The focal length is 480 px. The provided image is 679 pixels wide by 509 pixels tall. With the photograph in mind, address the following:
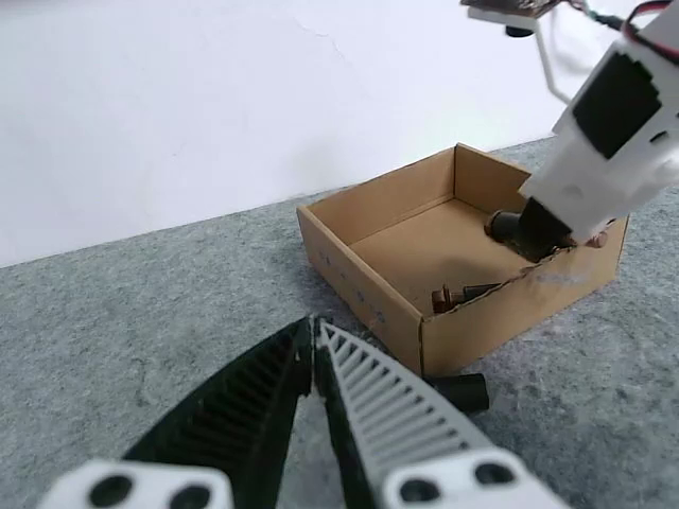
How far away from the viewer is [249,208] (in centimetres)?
47.1

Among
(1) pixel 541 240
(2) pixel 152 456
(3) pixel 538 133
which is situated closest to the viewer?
(2) pixel 152 456

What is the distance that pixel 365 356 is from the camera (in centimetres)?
11.4

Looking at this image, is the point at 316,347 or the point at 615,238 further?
the point at 615,238

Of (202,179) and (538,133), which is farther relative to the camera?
(538,133)

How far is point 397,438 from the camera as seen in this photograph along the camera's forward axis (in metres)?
0.08

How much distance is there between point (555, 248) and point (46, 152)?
406 mm

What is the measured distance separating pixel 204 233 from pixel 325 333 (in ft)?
1.13

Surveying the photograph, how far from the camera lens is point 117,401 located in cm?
28.9

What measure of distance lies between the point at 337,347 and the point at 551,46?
0.516 ft

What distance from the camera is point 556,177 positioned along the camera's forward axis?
0.20 metres

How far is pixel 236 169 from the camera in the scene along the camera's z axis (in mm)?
450

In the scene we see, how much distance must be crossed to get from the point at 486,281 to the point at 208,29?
29.3cm

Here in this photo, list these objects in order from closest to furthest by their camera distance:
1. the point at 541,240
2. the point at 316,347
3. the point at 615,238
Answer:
the point at 316,347, the point at 541,240, the point at 615,238

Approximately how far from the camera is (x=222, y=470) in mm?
76

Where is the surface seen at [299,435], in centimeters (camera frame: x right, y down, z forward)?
(-2.1, 9.3, 24.8)

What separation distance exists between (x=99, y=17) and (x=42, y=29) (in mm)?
43

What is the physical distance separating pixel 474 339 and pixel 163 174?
0.32m

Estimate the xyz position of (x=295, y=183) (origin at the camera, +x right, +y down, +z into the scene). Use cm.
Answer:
(-4.4, -6.9, 46.9)

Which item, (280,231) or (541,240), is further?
(280,231)

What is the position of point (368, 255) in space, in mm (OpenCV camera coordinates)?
(22, 0, 367)

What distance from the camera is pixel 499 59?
0.45m

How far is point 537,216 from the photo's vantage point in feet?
0.75
